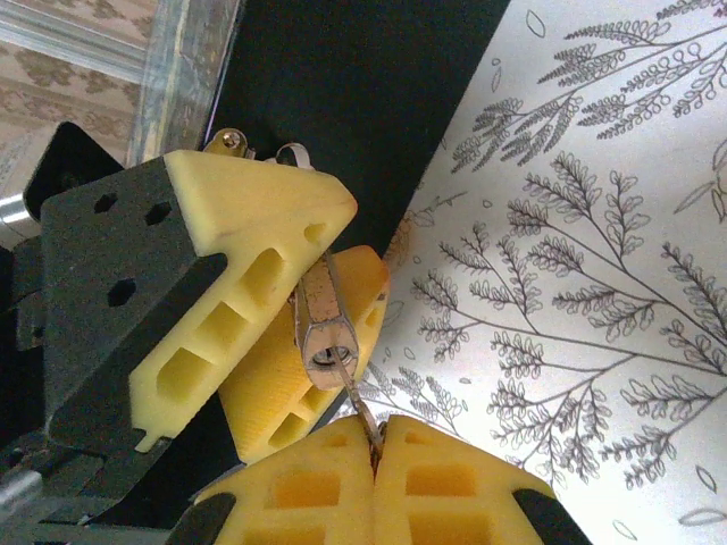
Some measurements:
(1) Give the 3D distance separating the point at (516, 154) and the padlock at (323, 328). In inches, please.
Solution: That's roughly 4 inches.
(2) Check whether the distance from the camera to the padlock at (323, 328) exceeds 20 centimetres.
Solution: no
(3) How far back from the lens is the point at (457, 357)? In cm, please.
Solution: 15 centimetres, roughly.
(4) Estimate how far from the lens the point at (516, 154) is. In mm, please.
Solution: Around 143 millimetres.
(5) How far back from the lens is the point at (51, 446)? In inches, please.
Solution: That's 3 inches.
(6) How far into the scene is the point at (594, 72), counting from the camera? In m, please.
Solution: Its depth is about 0.12 metres.
